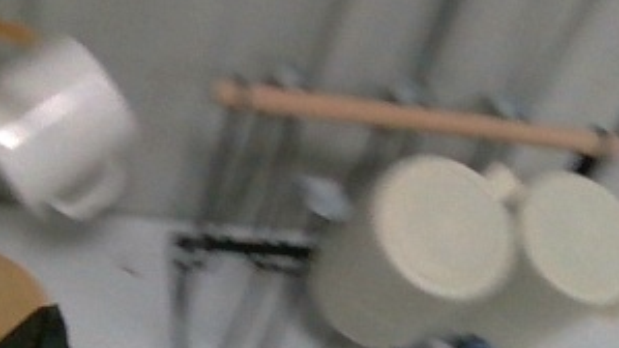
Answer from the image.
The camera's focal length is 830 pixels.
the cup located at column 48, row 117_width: 6.7 centimetres
